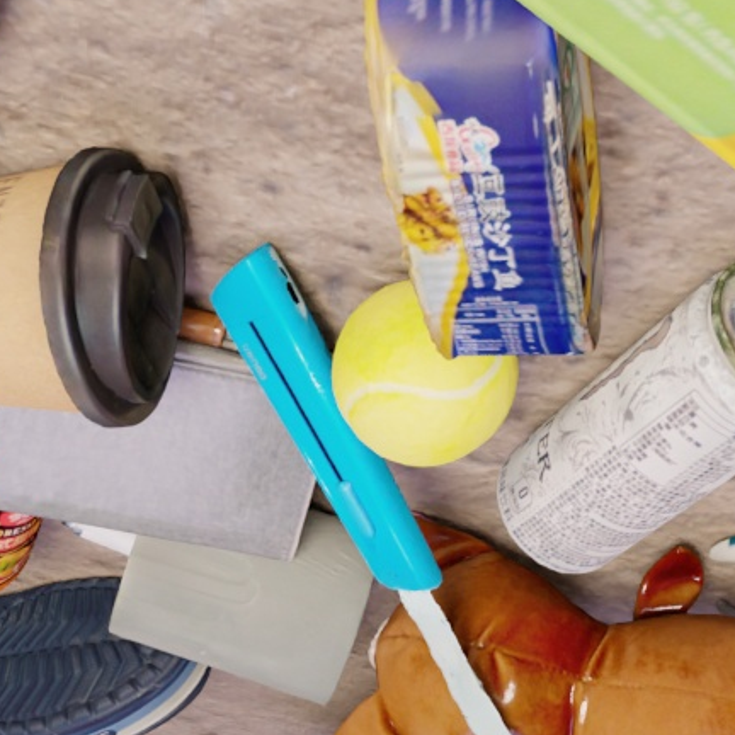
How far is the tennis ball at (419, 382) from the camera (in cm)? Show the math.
Opposite edges: (343, 325), (495, 434)
Physical size ≈ 6.5 cm
Size in the image = √((495 − 343)² + (434 − 325)²) = 187 px
Focal length ≈ 1560 px
Distance = focal length × physical size ÷ size in the image = 1560 × 6.5 ÷ 187 = 54.2 cm
